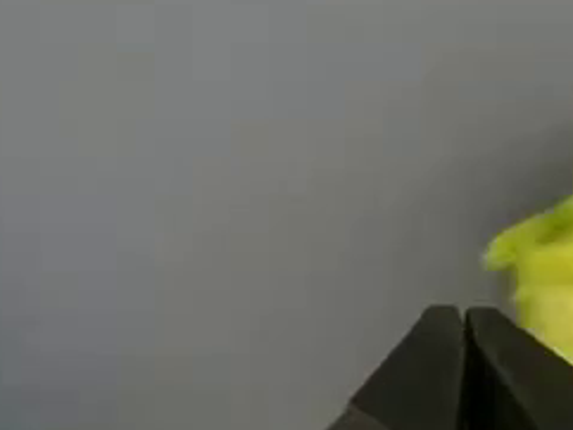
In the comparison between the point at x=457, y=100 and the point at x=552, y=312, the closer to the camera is the point at x=552, y=312.
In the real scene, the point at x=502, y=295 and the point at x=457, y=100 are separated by 1.8 inches, point to point.
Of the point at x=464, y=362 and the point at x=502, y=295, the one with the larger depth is the point at x=502, y=295.
